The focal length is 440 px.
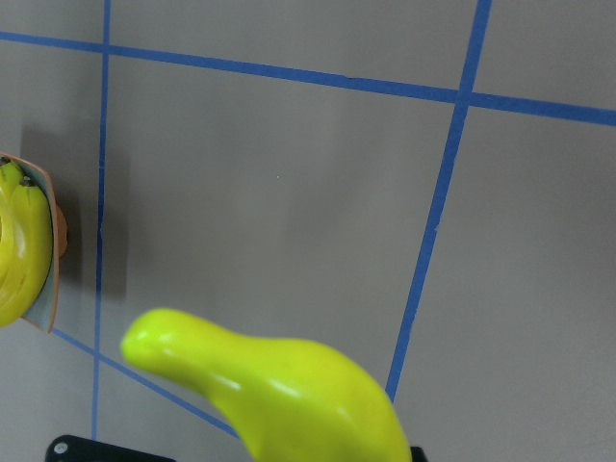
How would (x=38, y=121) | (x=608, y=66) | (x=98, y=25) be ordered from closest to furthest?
(x=608, y=66) < (x=98, y=25) < (x=38, y=121)

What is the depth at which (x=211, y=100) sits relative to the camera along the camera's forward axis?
1.471 ft

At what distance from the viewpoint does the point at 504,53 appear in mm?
319

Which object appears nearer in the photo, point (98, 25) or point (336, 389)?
point (336, 389)

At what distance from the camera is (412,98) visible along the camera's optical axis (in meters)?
0.355

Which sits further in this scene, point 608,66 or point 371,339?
point 371,339

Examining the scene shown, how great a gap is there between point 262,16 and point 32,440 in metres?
0.772

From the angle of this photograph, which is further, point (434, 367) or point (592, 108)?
point (434, 367)

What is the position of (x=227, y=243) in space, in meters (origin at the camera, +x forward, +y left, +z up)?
(0.471, 0.086, -0.015)

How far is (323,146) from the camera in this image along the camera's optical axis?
1.309 feet

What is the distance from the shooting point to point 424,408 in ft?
1.304

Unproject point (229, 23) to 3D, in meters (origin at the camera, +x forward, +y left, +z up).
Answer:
(0.423, 0.075, 0.196)

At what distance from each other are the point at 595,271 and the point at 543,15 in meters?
0.183

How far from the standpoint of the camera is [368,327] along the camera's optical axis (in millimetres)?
410

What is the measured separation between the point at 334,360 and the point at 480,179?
0.869ft

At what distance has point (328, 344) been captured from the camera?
43.3cm

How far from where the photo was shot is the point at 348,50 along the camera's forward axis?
0.373m

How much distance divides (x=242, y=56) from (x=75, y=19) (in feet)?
0.805

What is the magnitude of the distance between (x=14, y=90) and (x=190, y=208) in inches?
13.14

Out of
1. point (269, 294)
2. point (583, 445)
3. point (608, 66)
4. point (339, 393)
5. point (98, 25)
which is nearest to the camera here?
point (339, 393)

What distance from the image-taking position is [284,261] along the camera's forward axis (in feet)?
1.445

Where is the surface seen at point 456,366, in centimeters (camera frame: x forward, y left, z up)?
(37.7, -12.6, -11.6)

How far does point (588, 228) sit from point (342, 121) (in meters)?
0.207
